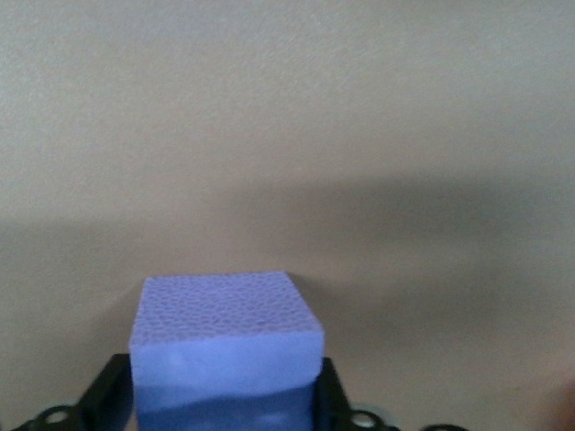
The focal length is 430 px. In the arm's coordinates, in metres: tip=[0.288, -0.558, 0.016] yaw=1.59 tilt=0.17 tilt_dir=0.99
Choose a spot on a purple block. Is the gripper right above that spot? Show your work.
Purple block: pixel (225, 382)
Spot straight below the gripper: (221, 387)
Gap right in the image ≈ -0.002 m
Gap up in the image ≈ 0.023 m
Image right, in the arm's axes = (cos(yaw), sin(yaw)) = (cos(1.59), sin(1.59)) = (-0.019, 1.000)
Image up, in the arm's axes = (-sin(yaw), cos(yaw)) = (-1.000, -0.019)
Move = gap right × image right + gap up × image up = -0.002 × (-0.019, 1.000) + 0.023 × (-1.000, -0.019) = (-0.023, -0.002) m
New position = tip + move = (0.288, -0.558) + (-0.023, -0.002) = (0.265, -0.560) m
Length of the move = √((-0.023)² + (-0.002)²) = 0.023 m
Lined up (within 0.02 m)? 0.023 ≥ 0.02, so no
